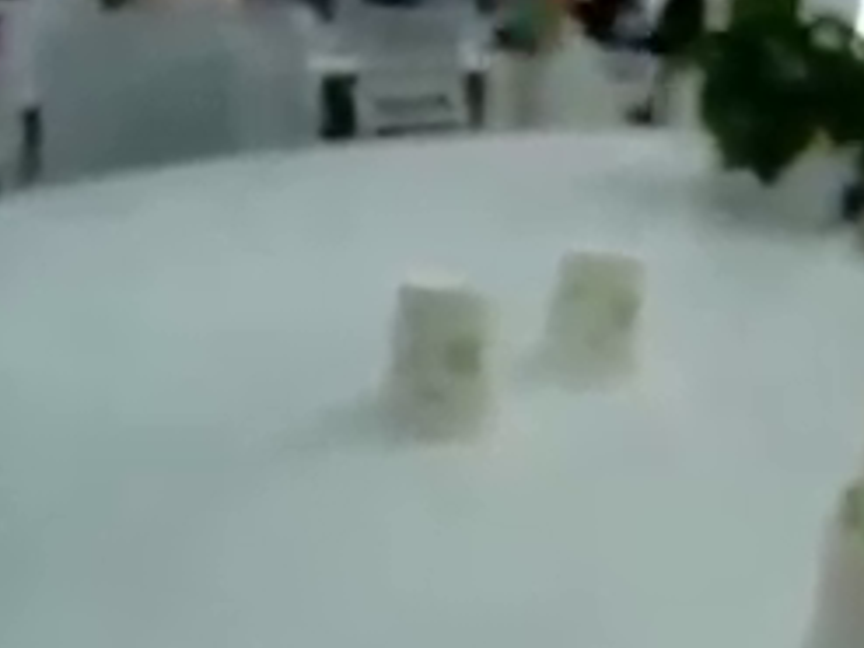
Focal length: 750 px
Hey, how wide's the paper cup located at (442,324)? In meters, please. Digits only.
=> 0.052
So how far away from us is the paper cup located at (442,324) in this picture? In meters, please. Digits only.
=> 0.388
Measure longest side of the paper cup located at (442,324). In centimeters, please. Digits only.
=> 8.6
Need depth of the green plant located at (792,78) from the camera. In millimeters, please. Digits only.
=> 760
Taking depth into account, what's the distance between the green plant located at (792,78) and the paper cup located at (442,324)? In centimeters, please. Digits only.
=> 59.6
